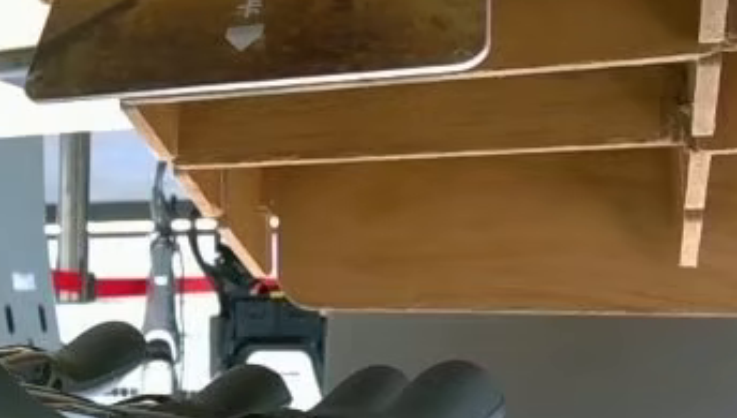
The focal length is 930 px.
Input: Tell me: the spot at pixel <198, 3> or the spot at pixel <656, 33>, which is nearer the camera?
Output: I'd say the spot at pixel <198, 3>.
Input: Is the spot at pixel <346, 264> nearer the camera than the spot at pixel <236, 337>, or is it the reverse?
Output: The spot at pixel <346, 264>, by the look of it.
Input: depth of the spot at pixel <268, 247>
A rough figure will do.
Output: 9 in from the camera.
